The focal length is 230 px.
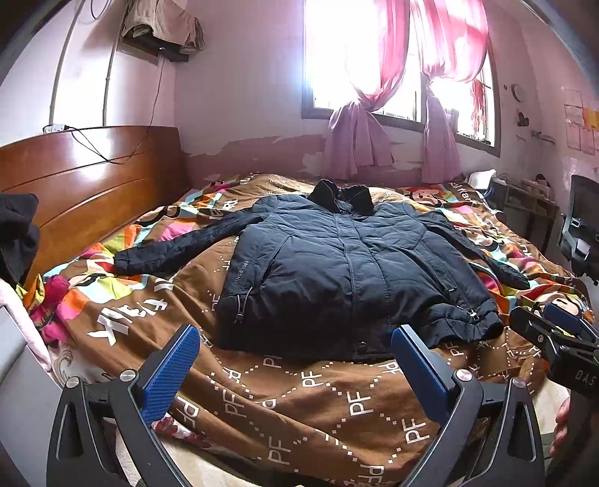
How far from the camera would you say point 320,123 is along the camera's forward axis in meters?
1.340

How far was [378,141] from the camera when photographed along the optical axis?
1329 mm

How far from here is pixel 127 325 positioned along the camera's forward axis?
0.258 m

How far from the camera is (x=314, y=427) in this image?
200 mm

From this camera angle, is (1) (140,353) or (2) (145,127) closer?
(1) (140,353)

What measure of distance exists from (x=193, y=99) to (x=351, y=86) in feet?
3.623

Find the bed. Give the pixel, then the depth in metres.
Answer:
[285, 405], 0.223 metres

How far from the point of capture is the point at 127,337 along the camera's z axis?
0.246m

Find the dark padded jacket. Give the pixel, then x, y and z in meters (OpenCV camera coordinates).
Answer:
(337, 270), at (0.066, 0.015, 0.374)

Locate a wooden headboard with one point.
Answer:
(86, 187)

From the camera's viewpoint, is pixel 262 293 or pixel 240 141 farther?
pixel 240 141

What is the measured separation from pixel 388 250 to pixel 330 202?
0.377 m

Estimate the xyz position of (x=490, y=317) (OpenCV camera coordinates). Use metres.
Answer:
(0.306, 0.089, 0.259)

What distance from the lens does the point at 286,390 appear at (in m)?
0.246

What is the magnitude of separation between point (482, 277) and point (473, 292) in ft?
0.516

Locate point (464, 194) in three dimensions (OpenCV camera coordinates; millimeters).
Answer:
(1120, -443, 1194)

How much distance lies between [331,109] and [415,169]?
743 millimetres

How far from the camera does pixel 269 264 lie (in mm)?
382

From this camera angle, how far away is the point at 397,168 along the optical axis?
4.724 feet

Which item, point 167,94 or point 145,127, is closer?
point 145,127
